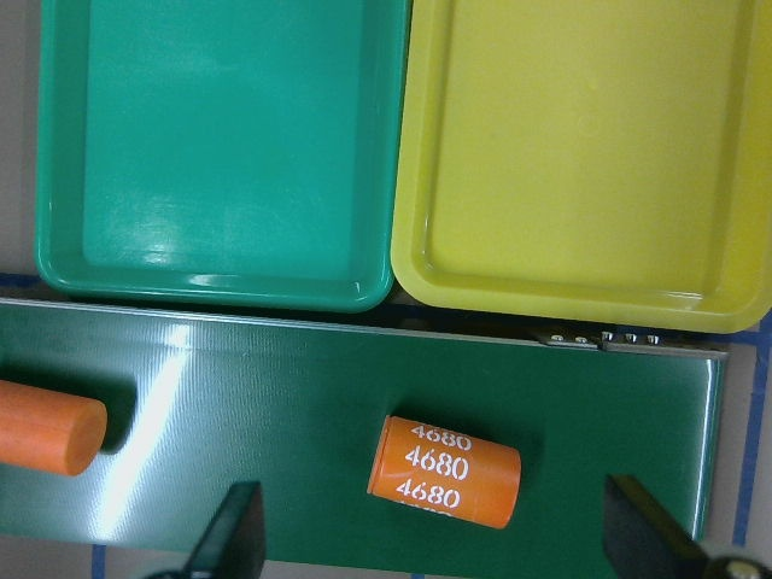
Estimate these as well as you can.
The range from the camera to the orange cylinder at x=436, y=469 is 322 millimeters.
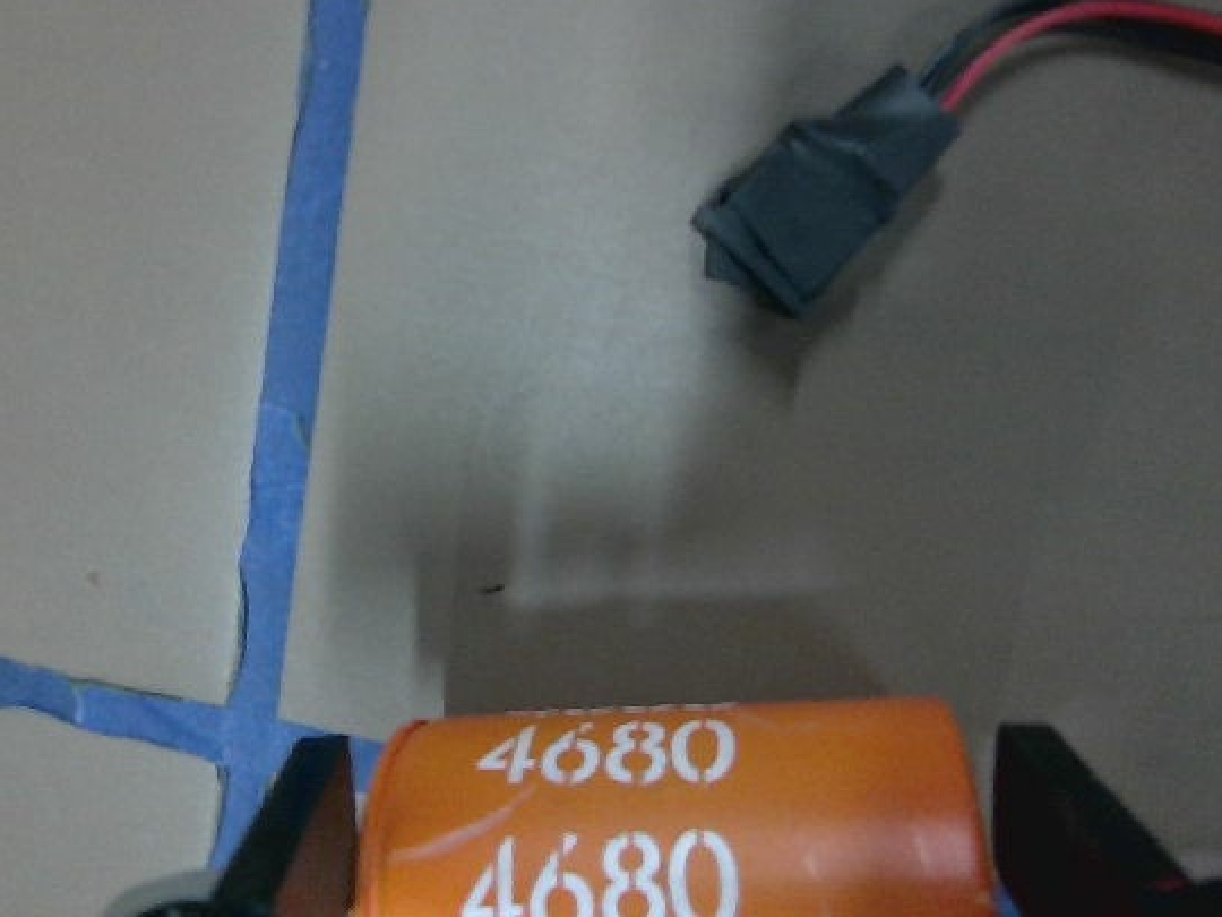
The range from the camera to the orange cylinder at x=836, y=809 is 129 millimeters.
